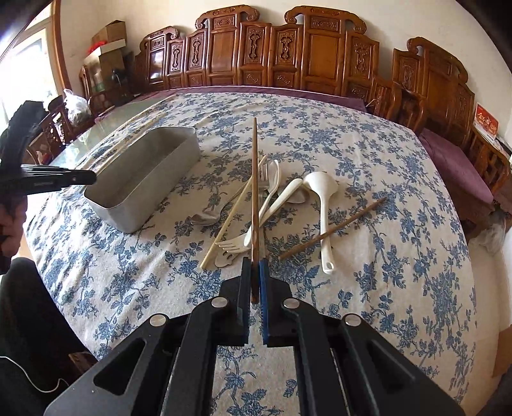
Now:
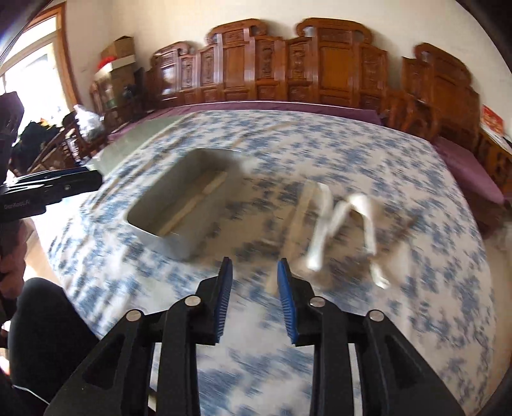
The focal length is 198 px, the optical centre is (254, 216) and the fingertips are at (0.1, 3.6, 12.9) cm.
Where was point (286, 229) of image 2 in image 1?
[229, 204]
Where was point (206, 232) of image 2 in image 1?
[156, 207]
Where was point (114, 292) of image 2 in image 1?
[72, 263]
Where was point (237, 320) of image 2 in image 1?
[165, 293]
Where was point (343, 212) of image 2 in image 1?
[291, 188]
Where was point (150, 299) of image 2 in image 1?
[98, 269]
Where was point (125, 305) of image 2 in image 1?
[79, 275]
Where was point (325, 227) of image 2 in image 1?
[269, 203]
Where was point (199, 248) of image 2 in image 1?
[147, 222]
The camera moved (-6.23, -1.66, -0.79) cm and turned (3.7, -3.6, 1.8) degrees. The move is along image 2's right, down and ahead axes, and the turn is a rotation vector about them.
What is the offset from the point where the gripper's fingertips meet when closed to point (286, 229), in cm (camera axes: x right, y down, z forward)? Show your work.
Same point in image 1: (229, 204)
Lens distortion: small
With the camera's turn undone = (229, 204) rotated by (-3.7, 3.6, -1.8) degrees = (241, 217)
Shift in x = 241 - 286 = -45 px
Pixels from centre = 241 - 254 = -13 px
Depth = (focal length × move right - pixels from centre × move ahead) / shift = (198 × (-6.23) - (-13) × (-0.79)) / (-45) = (-1233.54 - 10.27) / (-45) = -1243.81 / (-45) = 27.6 cm
Right of the camera = (x - centre x) × depth / focal length = (286 - 254) × 27.6 / 198 = 4.5 cm
Down from the camera = (y - centre y) × depth / focal length = (229 - 216) × 27.6 / 198 = 1.8 cm
From the fingertips = (right, down, depth) - fingertips = (4.5, 1.8, 27.6) - (0.1, 3.6, 12.9) = (4.4, -1.8, 14.7) cm
Between the fingers? no
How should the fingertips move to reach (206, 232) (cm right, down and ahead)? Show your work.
Same point in image 1: (156, 207)
Lens distortion: too large to triangulate
Depth by eye ≈ 27.6 cm
Right of the camera ≈ -6.9 cm
Down from the camera ≈ 2.3 cm
From the fingertips = (right, down, depth) - fingertips = (-6.9, 2.3, 27.6) - (0.1, 3.6, 12.9) = (-7.0, -1.3, 14.7) cm
Between the fingers? no
